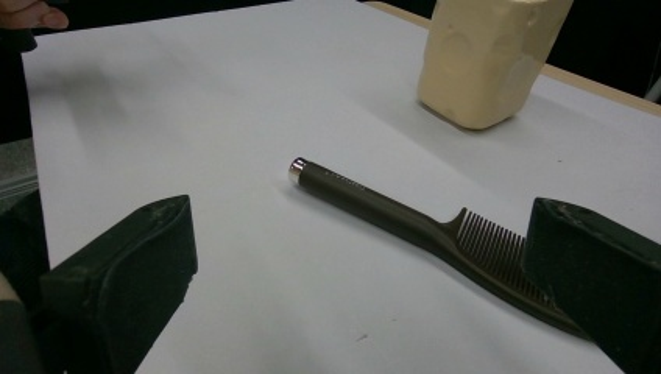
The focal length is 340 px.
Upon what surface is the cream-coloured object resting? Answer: The cream-coloured object is resting on a white tabletop.
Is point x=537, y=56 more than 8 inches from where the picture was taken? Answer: Yes
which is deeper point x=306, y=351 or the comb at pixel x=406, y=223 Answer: The comb at pixel x=406, y=223 lies farther out.
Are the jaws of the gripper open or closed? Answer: They are open.
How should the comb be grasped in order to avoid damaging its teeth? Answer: It should be grasped around the middle of its smooth handle, keeping the jaws clear of the teeth.
